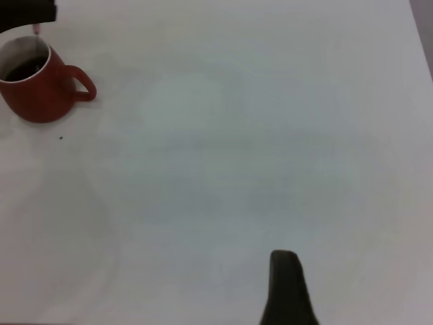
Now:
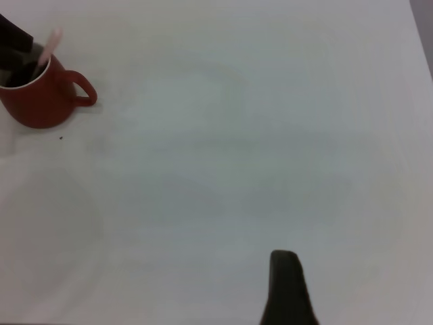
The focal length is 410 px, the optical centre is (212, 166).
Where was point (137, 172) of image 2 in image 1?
[136, 168]
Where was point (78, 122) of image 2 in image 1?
[77, 117]
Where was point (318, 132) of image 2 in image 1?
[319, 130]
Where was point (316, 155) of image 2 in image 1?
[317, 153]
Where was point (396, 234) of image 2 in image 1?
[395, 234]
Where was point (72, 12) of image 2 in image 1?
[73, 6]
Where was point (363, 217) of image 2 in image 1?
[362, 216]
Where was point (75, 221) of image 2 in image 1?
[74, 216]
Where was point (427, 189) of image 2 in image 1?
[426, 189]
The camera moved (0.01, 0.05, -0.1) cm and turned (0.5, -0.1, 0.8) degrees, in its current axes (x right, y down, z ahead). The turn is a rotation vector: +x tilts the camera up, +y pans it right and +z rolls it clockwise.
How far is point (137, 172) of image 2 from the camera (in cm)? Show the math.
Same point in image 1: (136, 168)
Lens distortion: small
With the camera's turn undone = (136, 168) rotated by (-0.5, 0.1, -0.8) degrees = (137, 173)
Disparity in y = 173 - 172 = 1 px, too small to triangulate
Estimated depth ≈ 39.6 cm
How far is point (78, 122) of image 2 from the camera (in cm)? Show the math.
Same point in image 1: (77, 117)
Lens distortion: small
With the camera's turn undone = (77, 117) rotated by (-0.5, 0.1, -0.8) degrees = (77, 123)
Disparity in x = 77 - 78 = -1 px, too small to triangulate
Estimated depth ≈ 42.3 cm
